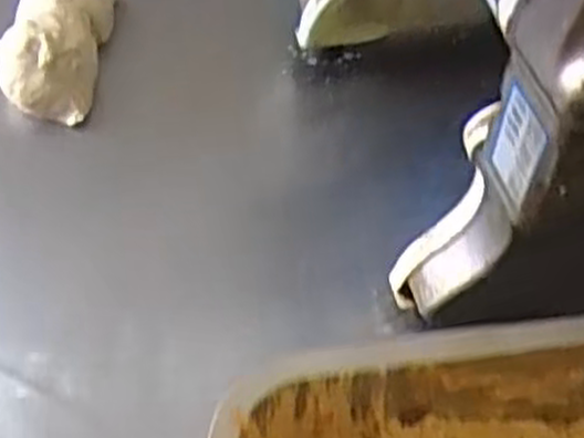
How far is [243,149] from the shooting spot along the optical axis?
722 mm

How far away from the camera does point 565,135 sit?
376 millimetres

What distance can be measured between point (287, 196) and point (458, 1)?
182 millimetres

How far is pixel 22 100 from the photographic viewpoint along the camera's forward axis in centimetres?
62.9

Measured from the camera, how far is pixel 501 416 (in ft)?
1.58

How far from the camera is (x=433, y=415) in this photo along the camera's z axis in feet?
1.50

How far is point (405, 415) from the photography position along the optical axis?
45.9 cm

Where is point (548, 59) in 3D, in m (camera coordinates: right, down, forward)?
(0.099, -0.062, 0.379)

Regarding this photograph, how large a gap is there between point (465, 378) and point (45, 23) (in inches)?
15.09

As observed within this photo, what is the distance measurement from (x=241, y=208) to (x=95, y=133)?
0.473 feet

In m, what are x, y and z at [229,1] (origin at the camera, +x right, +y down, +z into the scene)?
(-0.058, -0.190, 0.802)

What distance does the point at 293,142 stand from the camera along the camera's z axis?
0.70 m

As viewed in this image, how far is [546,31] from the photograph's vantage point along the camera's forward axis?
0.38 m

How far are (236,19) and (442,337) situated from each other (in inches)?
18.51

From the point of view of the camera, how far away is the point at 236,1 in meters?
0.81

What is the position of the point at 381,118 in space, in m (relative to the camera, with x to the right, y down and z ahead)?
(0.063, -0.073, 0.688)
